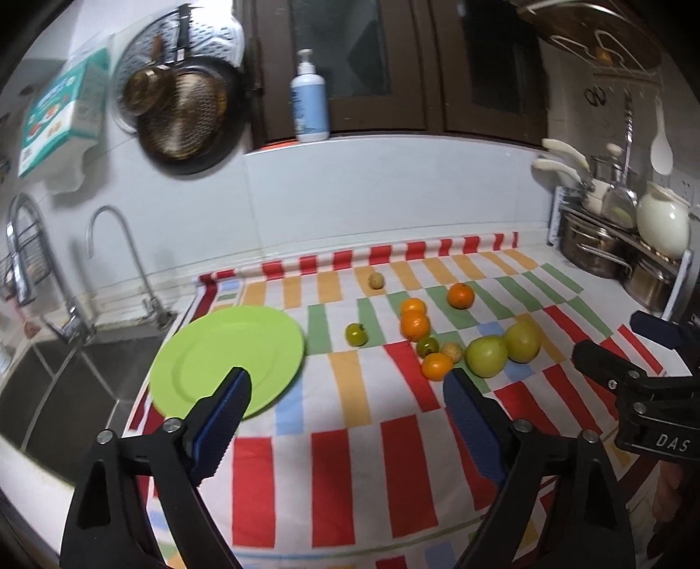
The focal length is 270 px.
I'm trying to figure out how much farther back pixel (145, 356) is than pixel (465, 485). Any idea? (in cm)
20.1 cm
